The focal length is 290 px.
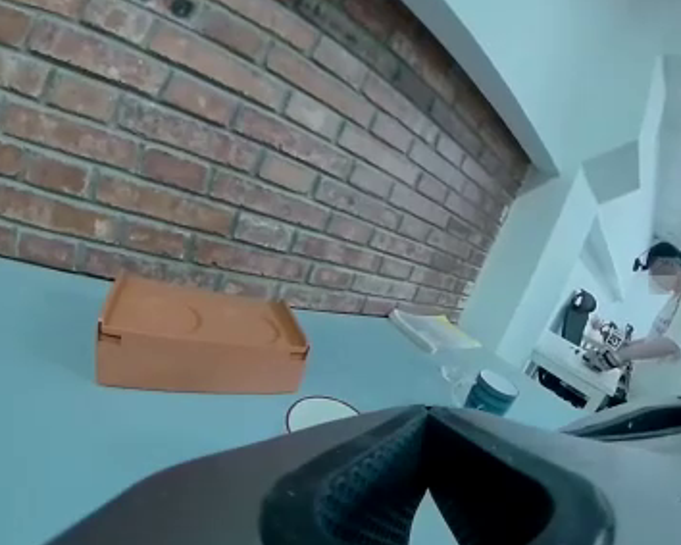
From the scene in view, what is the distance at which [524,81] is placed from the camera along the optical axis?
514mm

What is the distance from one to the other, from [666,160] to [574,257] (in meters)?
2.77

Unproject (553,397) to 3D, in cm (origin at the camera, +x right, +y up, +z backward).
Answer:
(55.9, -35.5, -61.5)

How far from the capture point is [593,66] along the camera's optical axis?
0.61 m

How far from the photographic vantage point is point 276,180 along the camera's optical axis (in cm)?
52.3

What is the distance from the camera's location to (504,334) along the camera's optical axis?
84.7cm

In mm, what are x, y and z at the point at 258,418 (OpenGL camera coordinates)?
(-101, -168, -327)

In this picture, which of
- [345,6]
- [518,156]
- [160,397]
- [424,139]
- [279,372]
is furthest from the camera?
[518,156]

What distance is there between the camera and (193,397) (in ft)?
1.05

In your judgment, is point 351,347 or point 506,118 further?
point 506,118

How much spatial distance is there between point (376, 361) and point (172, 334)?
36.7 cm

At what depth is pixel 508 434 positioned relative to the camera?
0.226ft

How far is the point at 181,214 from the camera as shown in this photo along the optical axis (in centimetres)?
47.4

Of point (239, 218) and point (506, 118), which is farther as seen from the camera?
point (506, 118)

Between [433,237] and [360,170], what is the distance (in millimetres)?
309

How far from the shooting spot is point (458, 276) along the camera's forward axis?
0.90 metres

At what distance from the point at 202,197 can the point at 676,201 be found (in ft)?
15.98

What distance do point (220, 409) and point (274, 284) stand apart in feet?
1.03

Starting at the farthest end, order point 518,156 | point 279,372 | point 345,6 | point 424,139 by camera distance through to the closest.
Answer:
point 518,156, point 424,139, point 345,6, point 279,372

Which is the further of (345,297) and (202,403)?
(345,297)

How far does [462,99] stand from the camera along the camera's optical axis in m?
0.62

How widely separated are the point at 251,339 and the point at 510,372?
0.71 meters

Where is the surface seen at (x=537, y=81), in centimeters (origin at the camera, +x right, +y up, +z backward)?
(46.3, 48.7, -53.0)
